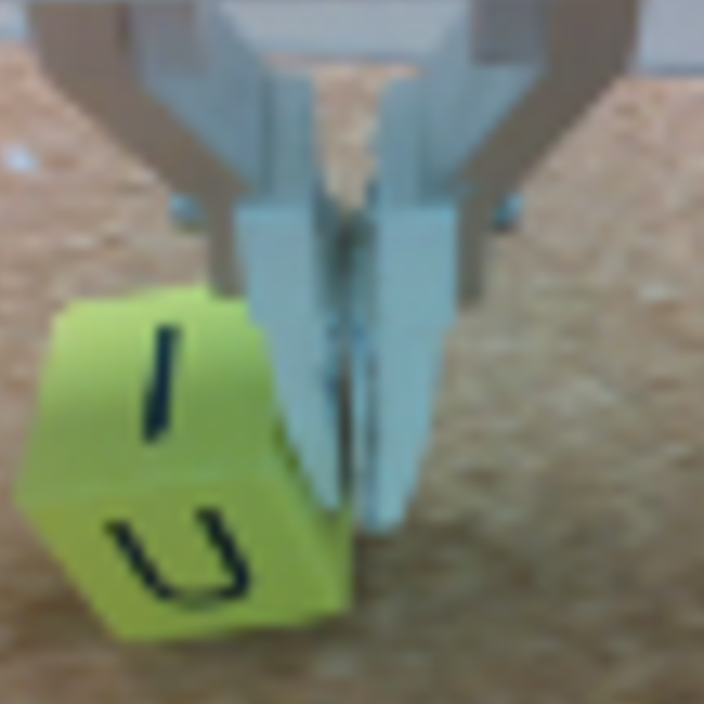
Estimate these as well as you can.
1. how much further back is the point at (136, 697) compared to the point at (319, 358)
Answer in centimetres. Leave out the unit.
2.8
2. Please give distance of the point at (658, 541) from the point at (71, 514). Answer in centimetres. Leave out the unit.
8.5
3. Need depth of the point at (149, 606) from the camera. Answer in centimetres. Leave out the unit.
19.4
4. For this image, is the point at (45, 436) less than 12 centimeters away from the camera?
no
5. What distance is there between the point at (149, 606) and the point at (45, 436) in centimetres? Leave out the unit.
3.2
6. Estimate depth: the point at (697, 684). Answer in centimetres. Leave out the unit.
18.4
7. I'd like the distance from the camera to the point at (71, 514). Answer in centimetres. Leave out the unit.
17.5
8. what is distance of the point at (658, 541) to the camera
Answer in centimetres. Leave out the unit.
20.0
